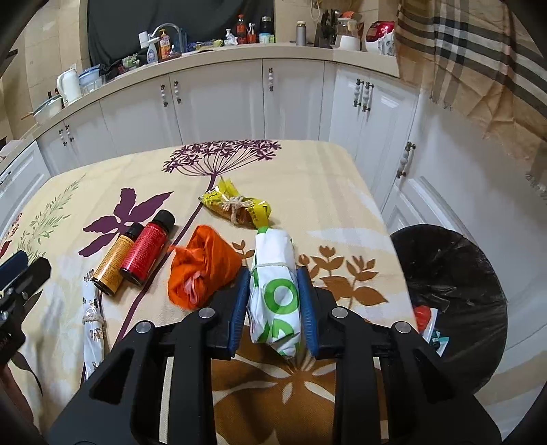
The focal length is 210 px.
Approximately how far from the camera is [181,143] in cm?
96.7

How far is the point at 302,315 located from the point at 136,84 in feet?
3.71

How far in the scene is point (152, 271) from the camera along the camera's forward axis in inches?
5.90

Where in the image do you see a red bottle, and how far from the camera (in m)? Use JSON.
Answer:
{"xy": [147, 248], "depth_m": 0.144}

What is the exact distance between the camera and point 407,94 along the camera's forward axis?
41.9 centimetres

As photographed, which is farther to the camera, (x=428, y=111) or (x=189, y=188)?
(x=428, y=111)

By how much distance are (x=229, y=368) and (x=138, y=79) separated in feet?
3.64

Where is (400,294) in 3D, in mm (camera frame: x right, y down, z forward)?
(93, 54, 129)

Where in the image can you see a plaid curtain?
[479, 54]

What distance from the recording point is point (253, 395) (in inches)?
3.53

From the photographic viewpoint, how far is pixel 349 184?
22.0 cm

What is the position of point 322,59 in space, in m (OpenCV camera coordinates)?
(0.217, -0.736, 0.737)

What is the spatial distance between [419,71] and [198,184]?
0.51 metres

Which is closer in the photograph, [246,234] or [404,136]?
[246,234]

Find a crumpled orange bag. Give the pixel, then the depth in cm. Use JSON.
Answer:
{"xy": [202, 266], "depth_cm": 11.9}

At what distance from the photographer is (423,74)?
0.29 meters

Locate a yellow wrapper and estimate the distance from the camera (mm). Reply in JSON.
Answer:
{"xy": [236, 206], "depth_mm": 172}

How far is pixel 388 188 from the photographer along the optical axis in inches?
24.16

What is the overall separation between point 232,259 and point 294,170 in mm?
148

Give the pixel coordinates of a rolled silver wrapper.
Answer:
(92, 321)

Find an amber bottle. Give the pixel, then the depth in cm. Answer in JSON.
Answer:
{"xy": [112, 259], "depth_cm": 13.1}

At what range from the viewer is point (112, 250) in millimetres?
137

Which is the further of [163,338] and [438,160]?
[438,160]
